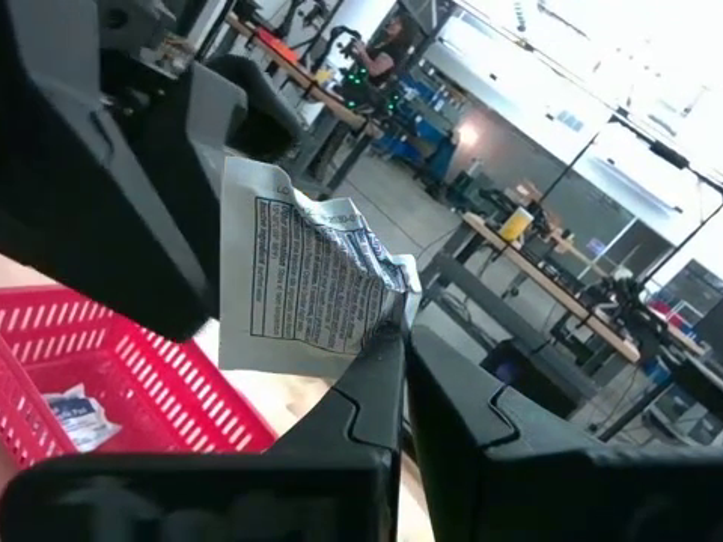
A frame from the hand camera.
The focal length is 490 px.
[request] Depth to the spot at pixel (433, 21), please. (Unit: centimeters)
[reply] 381 cm
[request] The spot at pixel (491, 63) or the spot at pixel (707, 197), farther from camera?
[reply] the spot at pixel (491, 63)
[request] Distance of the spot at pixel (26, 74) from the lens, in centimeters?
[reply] 9 cm
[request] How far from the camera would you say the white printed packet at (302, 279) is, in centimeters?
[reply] 11 cm
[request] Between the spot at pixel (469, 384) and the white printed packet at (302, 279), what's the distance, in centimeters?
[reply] 5 cm
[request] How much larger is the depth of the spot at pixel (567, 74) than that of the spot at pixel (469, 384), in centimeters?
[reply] 404 cm
